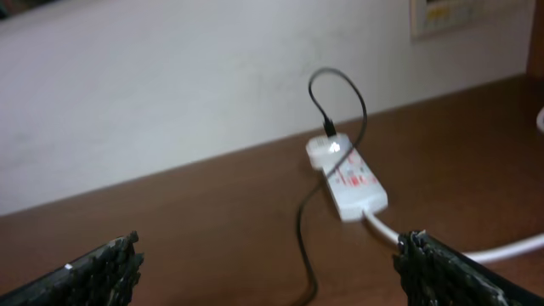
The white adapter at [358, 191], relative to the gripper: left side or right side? It's right for the white adapter at [358, 191].
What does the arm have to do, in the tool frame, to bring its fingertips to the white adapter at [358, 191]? Go 11.5 cm to the right, 12.6 cm down and 23.7 cm forward.
